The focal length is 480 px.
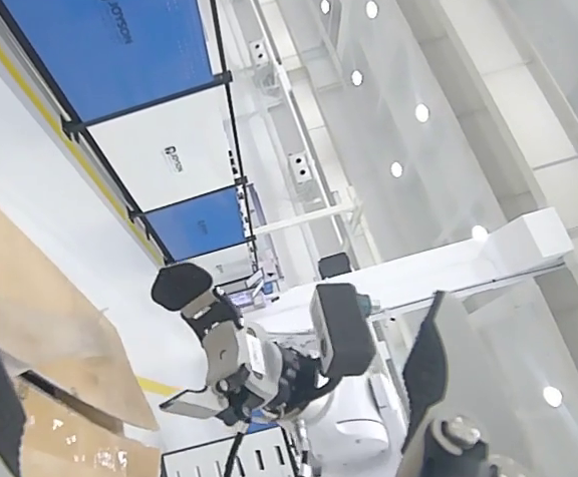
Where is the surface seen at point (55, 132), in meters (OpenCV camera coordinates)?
(-1.442, -0.673, 2.834)

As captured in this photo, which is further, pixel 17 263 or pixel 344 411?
pixel 344 411

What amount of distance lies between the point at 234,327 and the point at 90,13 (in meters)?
2.56

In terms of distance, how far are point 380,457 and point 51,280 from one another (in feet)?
1.14

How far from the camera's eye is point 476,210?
706.2cm

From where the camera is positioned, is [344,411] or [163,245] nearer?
[344,411]

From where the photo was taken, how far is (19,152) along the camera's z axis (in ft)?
7.23

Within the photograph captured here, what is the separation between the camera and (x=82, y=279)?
2.59m

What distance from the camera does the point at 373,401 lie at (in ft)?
1.59

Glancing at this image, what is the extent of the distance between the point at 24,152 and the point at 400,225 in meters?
6.43

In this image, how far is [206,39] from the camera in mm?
2829

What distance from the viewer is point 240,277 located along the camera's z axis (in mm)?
6263

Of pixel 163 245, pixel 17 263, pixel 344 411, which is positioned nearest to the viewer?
pixel 17 263

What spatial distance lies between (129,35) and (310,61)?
572.0 centimetres

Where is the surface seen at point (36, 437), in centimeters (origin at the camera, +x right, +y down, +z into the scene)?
(-13.0, 10.5, 22.4)

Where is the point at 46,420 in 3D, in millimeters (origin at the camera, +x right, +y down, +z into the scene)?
(-132, 101, 238)

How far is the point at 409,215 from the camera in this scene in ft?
25.90

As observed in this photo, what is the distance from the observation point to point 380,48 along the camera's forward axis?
7.55m

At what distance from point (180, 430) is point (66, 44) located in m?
3.09

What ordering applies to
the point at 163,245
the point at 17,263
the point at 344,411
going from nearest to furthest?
1. the point at 17,263
2. the point at 344,411
3. the point at 163,245

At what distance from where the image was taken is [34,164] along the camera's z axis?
234.1 cm

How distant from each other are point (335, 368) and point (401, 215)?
778.2 cm

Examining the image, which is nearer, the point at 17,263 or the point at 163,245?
the point at 17,263
